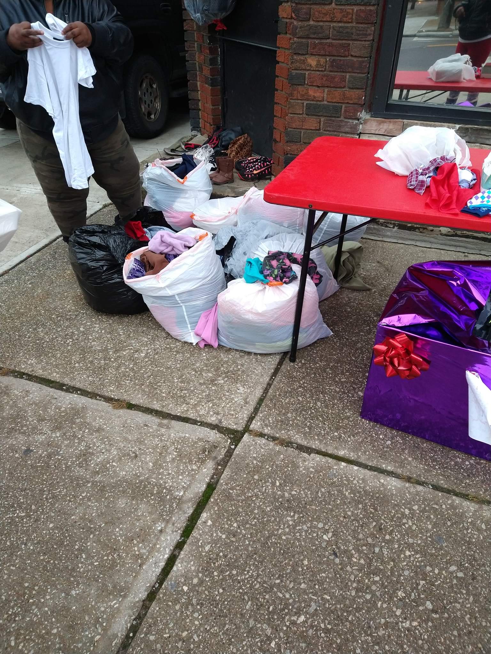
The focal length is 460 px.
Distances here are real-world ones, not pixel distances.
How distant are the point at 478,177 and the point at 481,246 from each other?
1.40m

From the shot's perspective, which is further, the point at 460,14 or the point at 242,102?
the point at 242,102

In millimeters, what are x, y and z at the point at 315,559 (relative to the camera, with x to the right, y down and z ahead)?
(241, 798, 1569)

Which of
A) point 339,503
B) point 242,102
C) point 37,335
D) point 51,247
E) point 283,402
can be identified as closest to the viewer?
point 339,503

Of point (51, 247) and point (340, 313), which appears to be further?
point (51, 247)

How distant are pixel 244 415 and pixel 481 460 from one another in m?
1.01

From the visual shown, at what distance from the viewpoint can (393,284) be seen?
2977 millimetres

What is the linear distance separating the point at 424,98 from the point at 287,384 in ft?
7.66

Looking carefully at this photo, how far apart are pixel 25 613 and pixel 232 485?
2.57ft

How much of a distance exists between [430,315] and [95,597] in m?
1.58

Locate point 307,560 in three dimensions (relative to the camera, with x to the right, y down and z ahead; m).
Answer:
(0.21, 0.80, 1.57)

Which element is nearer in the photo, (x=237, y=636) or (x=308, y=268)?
(x=237, y=636)

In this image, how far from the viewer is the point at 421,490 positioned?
5.83 ft

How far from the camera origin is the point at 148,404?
2.18 metres

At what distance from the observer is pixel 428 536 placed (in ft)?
5.34

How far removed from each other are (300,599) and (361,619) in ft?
0.62

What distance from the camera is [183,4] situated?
4715mm

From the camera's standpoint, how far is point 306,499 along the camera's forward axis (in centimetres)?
175

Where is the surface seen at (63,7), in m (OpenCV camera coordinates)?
(-0.99, -1.73, 2.49)

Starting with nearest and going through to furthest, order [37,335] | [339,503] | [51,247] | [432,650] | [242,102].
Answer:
[432,650] < [339,503] < [37,335] < [51,247] < [242,102]

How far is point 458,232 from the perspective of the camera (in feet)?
10.7

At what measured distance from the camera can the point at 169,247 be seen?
2.64m

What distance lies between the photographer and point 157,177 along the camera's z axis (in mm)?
3350
